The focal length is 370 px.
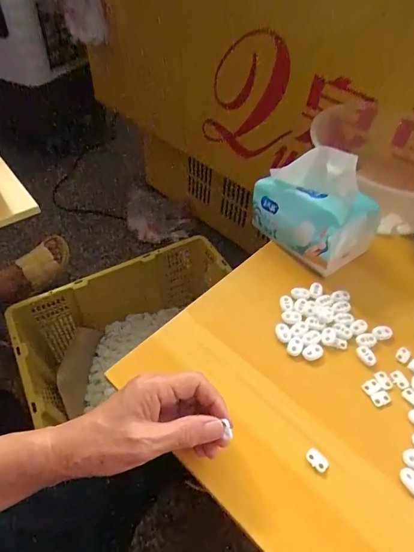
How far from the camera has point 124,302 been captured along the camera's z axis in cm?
89.2

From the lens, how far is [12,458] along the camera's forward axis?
27.1 centimetres

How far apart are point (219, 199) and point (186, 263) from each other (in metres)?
0.283

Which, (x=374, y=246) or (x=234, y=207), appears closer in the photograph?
(x=374, y=246)

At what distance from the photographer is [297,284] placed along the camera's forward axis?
1.455 ft

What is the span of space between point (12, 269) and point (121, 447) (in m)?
0.832

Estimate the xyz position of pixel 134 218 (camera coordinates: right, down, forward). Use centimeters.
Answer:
(-23.1, -18.5, 117.2)

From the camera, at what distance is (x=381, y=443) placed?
337 millimetres

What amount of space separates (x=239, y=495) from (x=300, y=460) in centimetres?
6.3

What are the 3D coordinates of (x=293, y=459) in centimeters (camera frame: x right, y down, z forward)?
(7.6, 16.2, 32.5)

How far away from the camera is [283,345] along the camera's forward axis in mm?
395

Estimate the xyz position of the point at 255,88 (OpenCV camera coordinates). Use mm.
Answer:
(98, -374, 732)

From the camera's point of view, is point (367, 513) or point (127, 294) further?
point (127, 294)

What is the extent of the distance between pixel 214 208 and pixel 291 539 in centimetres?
94.9

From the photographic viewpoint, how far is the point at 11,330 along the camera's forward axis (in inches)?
28.92

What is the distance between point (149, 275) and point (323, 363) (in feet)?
1.896

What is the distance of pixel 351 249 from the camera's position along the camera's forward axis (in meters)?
0.461

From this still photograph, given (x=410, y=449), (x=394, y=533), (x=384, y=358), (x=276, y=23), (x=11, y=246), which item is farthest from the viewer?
(x=11, y=246)

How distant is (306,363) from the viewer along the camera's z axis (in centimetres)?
38.4

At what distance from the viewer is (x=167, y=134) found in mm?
864

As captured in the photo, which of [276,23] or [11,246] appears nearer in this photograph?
[276,23]

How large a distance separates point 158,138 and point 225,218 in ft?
1.188

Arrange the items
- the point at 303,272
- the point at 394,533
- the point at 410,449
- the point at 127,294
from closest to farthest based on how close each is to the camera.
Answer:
the point at 394,533
the point at 410,449
the point at 303,272
the point at 127,294
